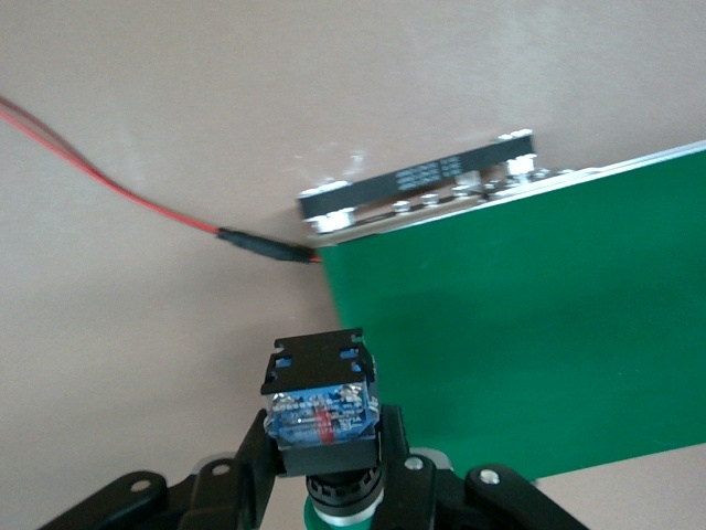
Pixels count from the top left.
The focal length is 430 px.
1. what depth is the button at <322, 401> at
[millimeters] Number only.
129
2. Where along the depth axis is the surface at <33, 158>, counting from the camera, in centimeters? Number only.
25.8
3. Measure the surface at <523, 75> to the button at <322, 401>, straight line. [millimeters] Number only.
217
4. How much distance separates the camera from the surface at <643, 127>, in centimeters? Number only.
24.9
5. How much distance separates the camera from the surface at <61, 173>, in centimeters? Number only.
26.0
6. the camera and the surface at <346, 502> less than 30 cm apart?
yes
